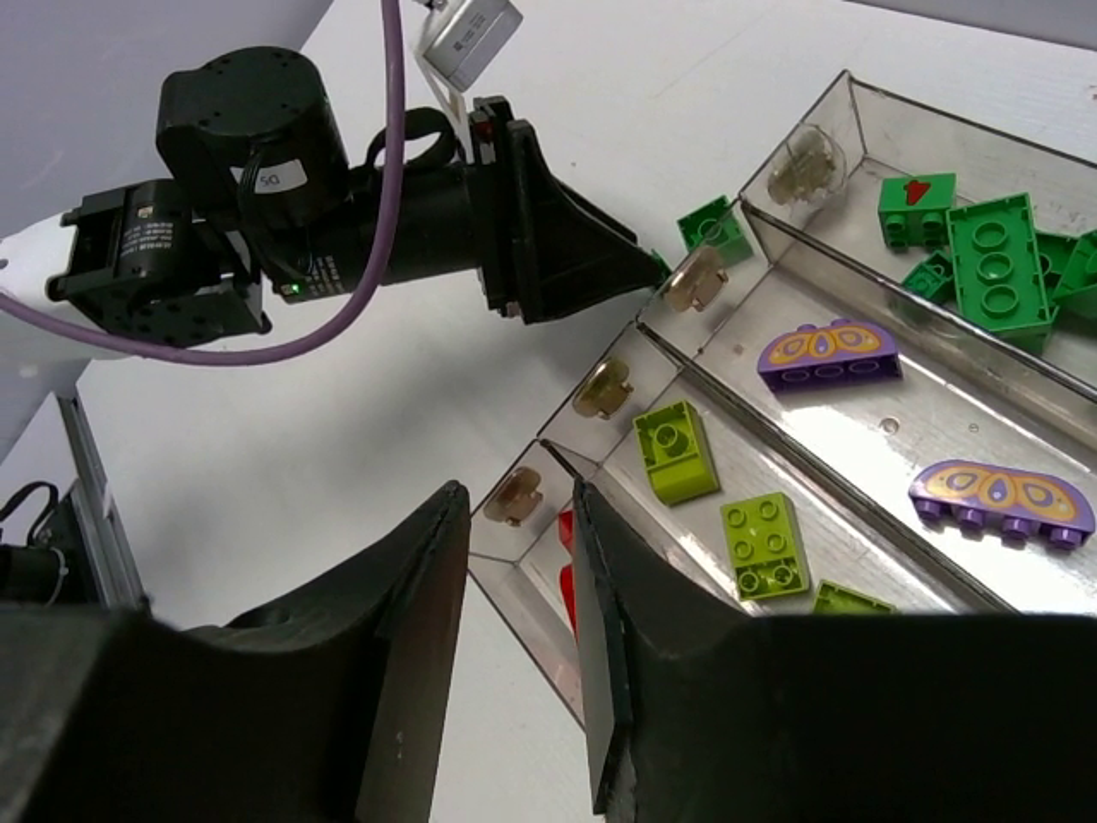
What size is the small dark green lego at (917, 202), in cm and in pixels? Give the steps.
Physical span ≈ 3.4 cm
Opposite edges: (916, 176), (919, 245)
Span in the image = √((919 − 916)² + (245 − 176)²) = 69 px
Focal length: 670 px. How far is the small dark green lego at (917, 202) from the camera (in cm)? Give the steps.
Depth = focal length × physical span ÷ span in the image = 670 × 3.4 ÷ 69 = 33.0 cm
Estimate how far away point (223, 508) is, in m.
0.60
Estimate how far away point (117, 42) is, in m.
0.72
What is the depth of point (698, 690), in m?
0.05
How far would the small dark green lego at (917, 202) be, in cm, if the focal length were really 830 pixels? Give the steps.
Depth = focal length × physical span ÷ span in the image = 830 × 3.4 ÷ 69 = 40.9 cm
